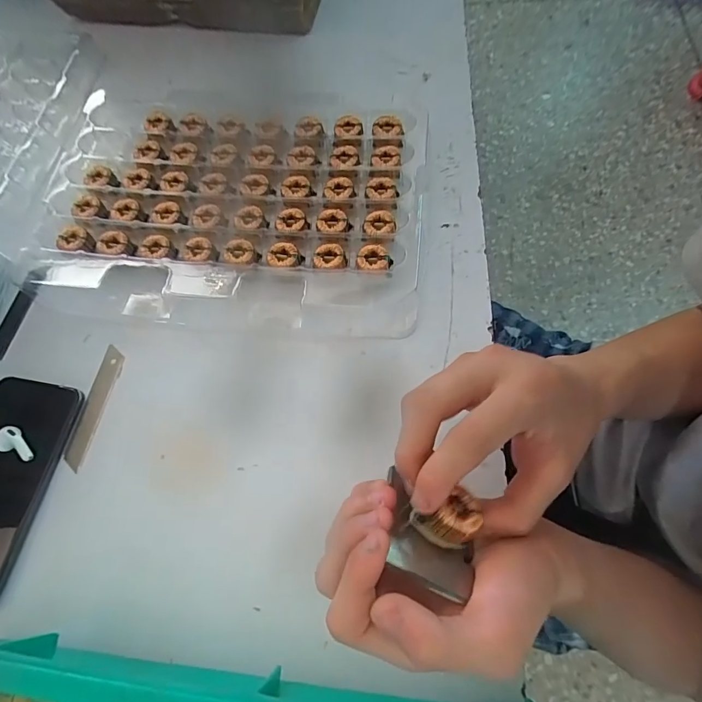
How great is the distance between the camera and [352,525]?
19.5cm

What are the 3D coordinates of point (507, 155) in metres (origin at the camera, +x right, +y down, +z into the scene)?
(0.465, -0.578, 1.230)

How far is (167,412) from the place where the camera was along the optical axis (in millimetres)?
328

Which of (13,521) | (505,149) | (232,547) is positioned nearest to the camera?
(232,547)

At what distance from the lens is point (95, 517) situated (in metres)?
0.307

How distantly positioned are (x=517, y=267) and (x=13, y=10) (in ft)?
3.636

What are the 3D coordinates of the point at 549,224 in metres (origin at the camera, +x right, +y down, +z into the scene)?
(0.560, -0.357, 1.169)

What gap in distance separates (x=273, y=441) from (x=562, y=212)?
3.829 feet

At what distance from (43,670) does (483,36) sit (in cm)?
158.8

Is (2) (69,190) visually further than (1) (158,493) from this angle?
Yes

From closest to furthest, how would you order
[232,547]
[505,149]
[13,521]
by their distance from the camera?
[232,547] < [13,521] < [505,149]

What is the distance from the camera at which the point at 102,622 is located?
275mm

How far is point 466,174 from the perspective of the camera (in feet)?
1.286

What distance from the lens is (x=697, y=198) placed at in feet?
3.731

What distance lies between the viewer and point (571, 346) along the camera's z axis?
48.0 cm

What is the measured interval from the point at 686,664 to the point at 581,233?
3.616ft

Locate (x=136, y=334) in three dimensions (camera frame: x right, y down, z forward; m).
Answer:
(-0.184, -0.014, 0.355)

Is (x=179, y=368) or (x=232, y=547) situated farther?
(x=179, y=368)

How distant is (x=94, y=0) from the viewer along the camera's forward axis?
1.600ft

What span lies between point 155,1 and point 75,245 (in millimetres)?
329

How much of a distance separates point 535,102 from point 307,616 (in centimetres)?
145.4

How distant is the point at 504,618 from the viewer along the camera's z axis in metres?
0.170
